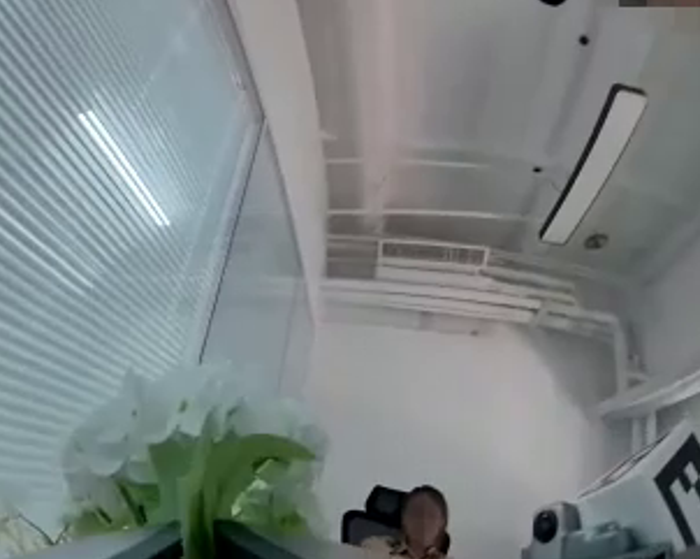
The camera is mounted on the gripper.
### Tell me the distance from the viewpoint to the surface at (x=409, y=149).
2.88 m

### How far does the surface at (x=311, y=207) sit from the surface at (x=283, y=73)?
1.06 m

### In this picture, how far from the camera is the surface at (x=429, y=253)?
3.17 m

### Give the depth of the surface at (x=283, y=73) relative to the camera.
1.64 m

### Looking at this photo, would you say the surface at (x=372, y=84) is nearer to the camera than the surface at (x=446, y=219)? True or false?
True

